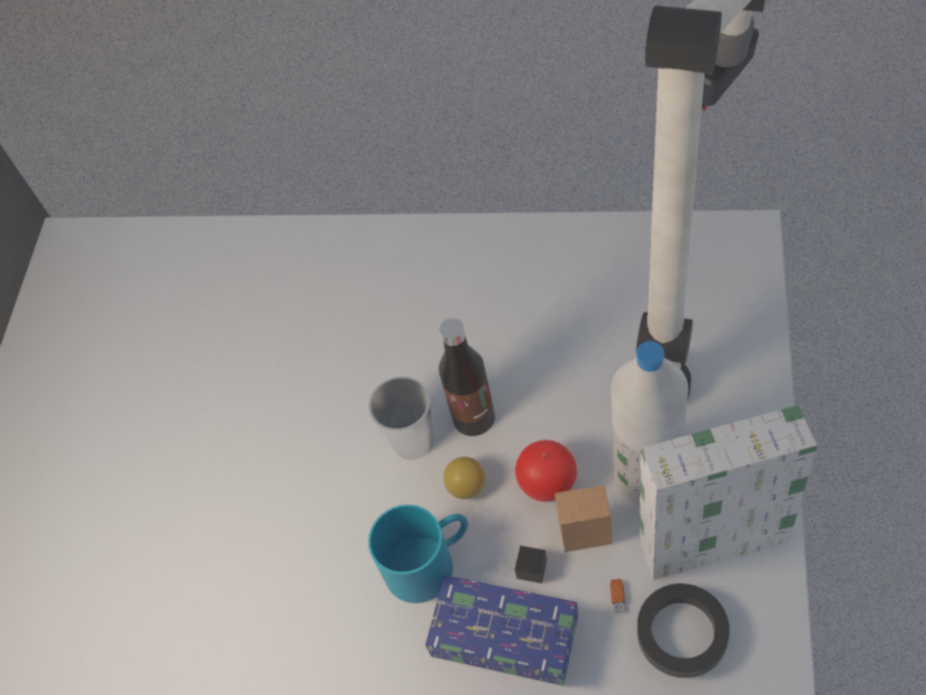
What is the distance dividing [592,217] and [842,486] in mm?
983

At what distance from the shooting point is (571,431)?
1566 mm

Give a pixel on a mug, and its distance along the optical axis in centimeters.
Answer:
(411, 548), 150.0 centimeters

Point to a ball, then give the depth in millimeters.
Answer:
(464, 478), 1489 millimeters

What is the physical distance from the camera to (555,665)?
1349 mm

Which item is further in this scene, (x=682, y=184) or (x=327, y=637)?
(x=327, y=637)

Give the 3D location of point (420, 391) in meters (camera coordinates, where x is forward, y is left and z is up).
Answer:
(1.523, 0.057, -0.058)

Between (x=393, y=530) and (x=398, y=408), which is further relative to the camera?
(x=398, y=408)

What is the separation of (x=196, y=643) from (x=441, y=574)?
33.4cm

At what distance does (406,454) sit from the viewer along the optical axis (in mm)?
1554

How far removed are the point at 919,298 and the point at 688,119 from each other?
1656mm

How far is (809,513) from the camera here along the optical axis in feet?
7.716

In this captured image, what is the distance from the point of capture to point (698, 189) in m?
2.829

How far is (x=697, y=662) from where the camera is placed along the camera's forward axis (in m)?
1.356

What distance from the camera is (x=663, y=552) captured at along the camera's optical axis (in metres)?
1.369

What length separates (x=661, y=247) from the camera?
1303 millimetres

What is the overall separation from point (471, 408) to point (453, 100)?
174.8cm

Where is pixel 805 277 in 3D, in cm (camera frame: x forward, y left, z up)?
(265.4, -79.7, 16.2)

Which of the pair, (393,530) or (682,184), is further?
(393,530)
